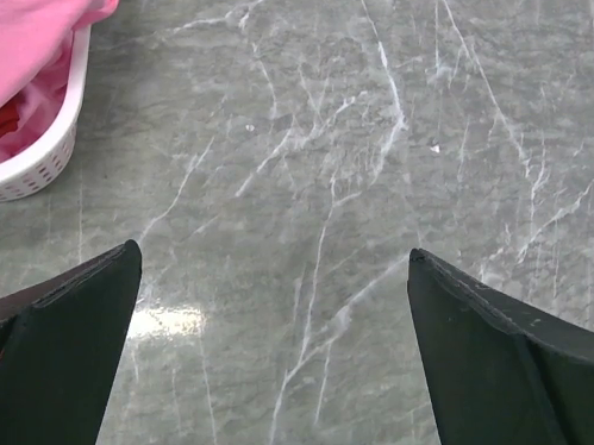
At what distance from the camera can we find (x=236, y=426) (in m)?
0.333

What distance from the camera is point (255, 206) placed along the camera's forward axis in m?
0.388

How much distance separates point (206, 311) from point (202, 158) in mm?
127

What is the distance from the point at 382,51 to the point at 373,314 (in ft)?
0.869

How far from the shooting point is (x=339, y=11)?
1.557ft

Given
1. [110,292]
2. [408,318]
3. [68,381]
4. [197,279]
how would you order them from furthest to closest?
[408,318] → [197,279] → [110,292] → [68,381]

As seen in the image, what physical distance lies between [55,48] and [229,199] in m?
0.167

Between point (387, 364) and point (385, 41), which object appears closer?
point (387, 364)

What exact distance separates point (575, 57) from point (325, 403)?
0.470m

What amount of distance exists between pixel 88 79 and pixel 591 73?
0.530 meters

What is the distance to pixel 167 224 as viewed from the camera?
0.368 m

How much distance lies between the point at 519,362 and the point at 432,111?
0.412m

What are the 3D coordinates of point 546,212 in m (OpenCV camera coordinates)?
(0.239, -0.010, 0.445)

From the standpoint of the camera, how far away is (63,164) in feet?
1.144

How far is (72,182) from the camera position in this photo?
1.191ft

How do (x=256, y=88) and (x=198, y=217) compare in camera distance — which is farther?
(x=256, y=88)

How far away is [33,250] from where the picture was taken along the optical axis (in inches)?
13.46

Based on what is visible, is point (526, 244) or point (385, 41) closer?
point (526, 244)

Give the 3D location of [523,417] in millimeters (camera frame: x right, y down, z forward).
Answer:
(37, 32, 77)

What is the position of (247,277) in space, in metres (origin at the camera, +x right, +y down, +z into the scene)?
(-0.039, 0.043, 0.368)

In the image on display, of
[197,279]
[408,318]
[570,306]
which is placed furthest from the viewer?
[570,306]

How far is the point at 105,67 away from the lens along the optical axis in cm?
40.0

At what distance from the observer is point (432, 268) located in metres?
0.126
